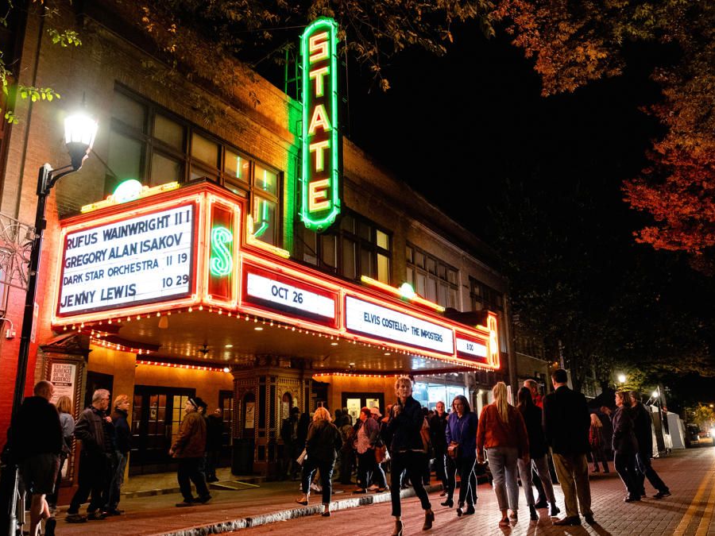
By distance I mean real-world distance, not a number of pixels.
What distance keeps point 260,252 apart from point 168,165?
16.5 feet

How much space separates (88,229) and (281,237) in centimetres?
663

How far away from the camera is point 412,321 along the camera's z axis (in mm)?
16146

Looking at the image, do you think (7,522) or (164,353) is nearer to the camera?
(7,522)

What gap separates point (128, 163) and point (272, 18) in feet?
14.2

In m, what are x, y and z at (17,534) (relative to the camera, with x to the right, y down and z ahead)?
(-3.86, 3.04, 7.28)

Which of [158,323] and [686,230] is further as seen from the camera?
[686,230]

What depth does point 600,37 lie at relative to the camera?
11.1 meters

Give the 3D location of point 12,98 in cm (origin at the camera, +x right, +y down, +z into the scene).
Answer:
(-590, -291, 1096)

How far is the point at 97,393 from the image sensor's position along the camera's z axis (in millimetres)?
9685

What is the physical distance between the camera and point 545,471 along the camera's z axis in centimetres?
893

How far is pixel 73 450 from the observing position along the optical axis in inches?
439

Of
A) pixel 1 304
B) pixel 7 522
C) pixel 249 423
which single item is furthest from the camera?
pixel 249 423

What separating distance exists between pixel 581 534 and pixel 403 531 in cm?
217

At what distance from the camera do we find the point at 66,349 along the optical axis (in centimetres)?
1114

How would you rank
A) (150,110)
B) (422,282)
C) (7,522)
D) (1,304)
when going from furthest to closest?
(422,282) → (150,110) → (1,304) → (7,522)

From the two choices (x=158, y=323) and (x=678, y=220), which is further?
(x=678, y=220)

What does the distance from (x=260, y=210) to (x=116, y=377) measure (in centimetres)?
542

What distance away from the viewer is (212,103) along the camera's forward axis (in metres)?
15.4

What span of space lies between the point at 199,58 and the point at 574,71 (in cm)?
783

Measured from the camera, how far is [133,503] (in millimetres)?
11499

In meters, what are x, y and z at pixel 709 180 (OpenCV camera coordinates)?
(9.59, -2.38, 16.31)

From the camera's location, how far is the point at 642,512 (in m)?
8.55
